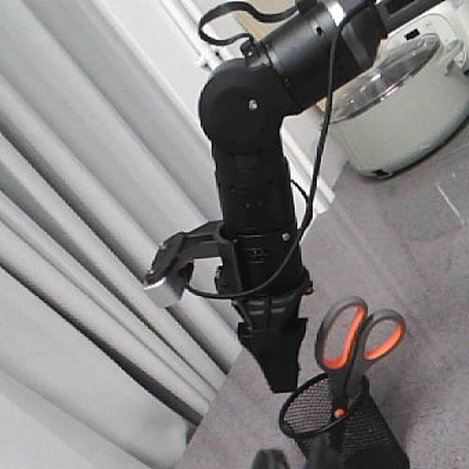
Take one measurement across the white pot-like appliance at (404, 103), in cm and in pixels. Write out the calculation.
True size ≈ 22.6 cm
Endpoints: (341, 143), (460, 69)
Size in the image = √((460 − 341)² + (143 − 69)²) = 140 px
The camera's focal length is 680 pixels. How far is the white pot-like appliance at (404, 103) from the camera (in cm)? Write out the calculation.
Depth = focal length × true size ÷ size in the image = 680 × 22.6 ÷ 140 = 109.8 cm
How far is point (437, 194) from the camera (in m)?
1.03
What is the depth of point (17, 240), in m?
0.82
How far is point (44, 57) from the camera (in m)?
0.92
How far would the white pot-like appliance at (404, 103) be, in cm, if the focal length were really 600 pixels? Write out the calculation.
Depth = focal length × true size ÷ size in the image = 600 × 22.6 ÷ 140 = 96.9 cm
